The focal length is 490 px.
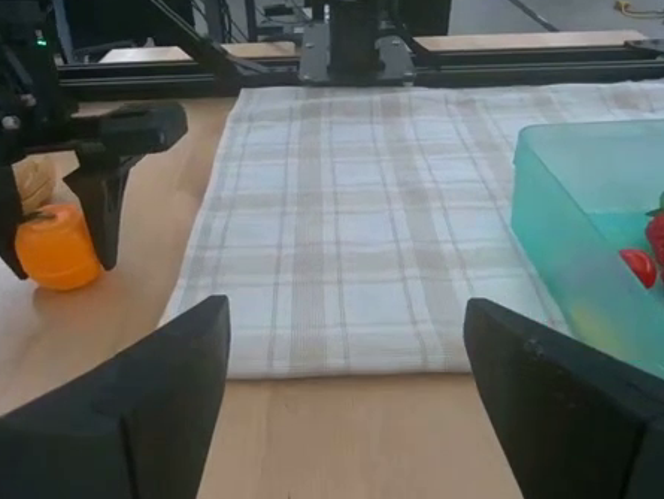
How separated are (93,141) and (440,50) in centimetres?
45.5

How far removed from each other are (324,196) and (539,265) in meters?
0.162

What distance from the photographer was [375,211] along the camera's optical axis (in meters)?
0.364

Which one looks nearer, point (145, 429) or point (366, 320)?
point (145, 429)

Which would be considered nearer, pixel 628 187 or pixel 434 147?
pixel 628 187

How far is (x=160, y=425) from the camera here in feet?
0.217

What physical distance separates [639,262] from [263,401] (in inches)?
8.91

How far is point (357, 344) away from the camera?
0.268 metres

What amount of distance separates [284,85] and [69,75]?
267 mm

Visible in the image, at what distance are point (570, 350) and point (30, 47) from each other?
0.921 feet

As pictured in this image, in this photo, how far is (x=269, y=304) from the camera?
0.291 m

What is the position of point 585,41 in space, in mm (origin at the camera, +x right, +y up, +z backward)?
(335, 276, -649)

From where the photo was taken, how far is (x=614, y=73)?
540 millimetres

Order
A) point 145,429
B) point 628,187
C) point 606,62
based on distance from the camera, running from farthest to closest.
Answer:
point 606,62 > point 628,187 > point 145,429

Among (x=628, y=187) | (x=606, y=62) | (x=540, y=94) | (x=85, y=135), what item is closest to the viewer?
(x=85, y=135)

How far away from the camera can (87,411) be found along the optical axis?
0.058 m

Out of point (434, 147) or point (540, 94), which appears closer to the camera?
point (434, 147)

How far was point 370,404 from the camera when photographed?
24.7 centimetres

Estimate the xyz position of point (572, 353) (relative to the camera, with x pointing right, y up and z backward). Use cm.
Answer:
(3.8, -1.6, -7.7)

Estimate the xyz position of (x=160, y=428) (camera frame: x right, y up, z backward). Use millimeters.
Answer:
(-24, -25, -66)

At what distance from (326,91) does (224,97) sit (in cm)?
11.6

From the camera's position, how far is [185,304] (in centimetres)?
29.2

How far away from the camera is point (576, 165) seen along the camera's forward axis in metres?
0.334
